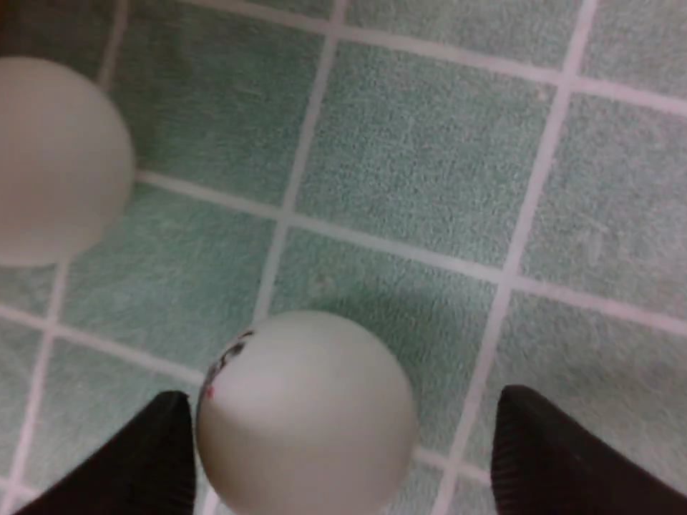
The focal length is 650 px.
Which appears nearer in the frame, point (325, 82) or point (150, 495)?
point (150, 495)

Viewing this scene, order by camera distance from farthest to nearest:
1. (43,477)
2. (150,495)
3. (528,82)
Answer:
(43,477), (528,82), (150,495)

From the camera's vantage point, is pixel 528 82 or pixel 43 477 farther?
pixel 43 477

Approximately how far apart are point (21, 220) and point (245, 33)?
0.206ft

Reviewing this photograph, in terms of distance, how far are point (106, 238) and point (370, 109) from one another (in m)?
0.068

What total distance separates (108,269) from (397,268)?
0.068 m

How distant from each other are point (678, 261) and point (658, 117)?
29 millimetres

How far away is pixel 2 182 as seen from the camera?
0.387 ft

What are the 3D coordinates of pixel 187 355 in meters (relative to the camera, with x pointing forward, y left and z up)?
(0.149, 0.036, -0.023)

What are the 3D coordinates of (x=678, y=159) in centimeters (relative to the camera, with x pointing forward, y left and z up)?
(13.1, -6.6, 1.9)

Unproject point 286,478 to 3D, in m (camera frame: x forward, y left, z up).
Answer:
(0.105, 0.009, -0.036)

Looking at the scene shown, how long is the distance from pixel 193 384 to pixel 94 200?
0.157 ft

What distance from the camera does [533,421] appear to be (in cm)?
9.9

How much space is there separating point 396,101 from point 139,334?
3.11 inches

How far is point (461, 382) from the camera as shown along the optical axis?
13.8 centimetres

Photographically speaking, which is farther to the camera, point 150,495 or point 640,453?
point 640,453

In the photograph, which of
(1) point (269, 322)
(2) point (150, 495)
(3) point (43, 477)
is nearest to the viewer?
(2) point (150, 495)

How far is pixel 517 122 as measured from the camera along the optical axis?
0.136 meters

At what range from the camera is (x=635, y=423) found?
0.133 metres

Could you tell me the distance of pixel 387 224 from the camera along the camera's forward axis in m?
0.140

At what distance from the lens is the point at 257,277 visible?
14.5 cm

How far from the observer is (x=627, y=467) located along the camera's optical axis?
0.087 m

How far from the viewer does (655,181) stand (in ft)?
0.431
